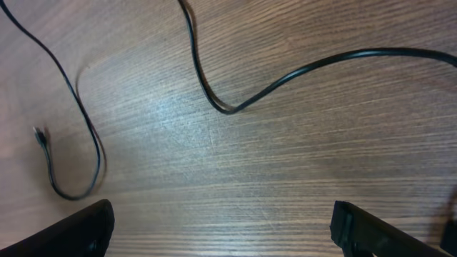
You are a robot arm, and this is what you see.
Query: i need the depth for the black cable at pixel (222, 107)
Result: About 0.191 m
